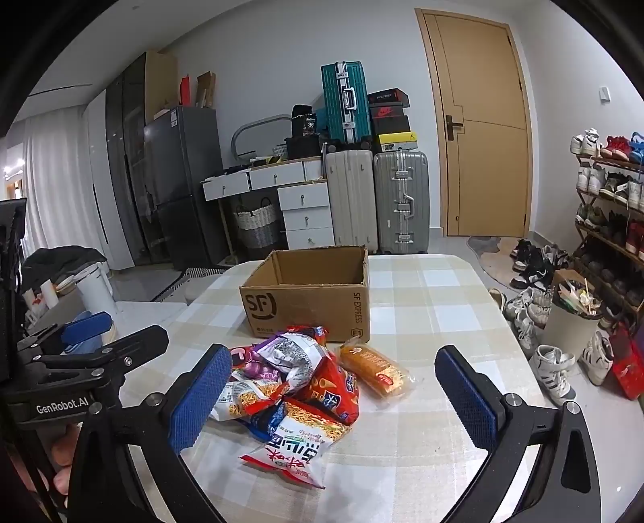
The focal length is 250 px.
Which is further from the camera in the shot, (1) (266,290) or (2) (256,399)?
(1) (266,290)

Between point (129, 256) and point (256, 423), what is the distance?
3.438 meters

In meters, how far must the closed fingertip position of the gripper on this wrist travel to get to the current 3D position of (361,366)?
0.233

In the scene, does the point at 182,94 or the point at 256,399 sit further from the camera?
the point at 182,94

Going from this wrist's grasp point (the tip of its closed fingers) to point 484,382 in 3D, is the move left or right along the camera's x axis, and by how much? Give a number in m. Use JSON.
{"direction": "right", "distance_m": 0.056}

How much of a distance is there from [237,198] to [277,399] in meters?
2.151

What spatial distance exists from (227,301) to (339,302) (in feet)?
1.156

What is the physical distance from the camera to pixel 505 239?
86.19 inches

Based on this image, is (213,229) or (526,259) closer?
(526,259)

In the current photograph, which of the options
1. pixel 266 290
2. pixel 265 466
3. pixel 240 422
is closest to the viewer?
pixel 265 466

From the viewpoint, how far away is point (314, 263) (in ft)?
1.822

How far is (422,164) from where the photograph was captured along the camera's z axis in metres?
1.522

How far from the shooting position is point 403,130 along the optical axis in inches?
62.00

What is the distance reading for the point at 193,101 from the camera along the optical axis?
181.0 cm

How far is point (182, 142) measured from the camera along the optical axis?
5.383ft

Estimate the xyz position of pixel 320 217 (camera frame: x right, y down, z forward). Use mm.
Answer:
(-94, -466, 1852)

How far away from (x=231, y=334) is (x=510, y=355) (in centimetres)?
55.5

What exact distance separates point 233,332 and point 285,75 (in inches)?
93.95

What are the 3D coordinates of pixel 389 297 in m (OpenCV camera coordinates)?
(0.128, 0.044, 0.547)

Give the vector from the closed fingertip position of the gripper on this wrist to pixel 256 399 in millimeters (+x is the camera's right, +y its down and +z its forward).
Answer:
(-88, 102, 120)

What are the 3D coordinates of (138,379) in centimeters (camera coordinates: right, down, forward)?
(-40.1, 20.9, 36.1)

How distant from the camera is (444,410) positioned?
28.7cm

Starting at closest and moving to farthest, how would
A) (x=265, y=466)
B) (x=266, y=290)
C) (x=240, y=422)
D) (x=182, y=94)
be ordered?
1. (x=265, y=466)
2. (x=240, y=422)
3. (x=266, y=290)
4. (x=182, y=94)

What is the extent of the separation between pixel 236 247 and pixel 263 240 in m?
0.448

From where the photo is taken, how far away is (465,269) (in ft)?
2.060

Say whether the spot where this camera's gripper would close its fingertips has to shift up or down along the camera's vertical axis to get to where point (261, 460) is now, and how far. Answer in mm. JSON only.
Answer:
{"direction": "down", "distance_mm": 166}

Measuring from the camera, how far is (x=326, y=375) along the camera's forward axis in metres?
0.280
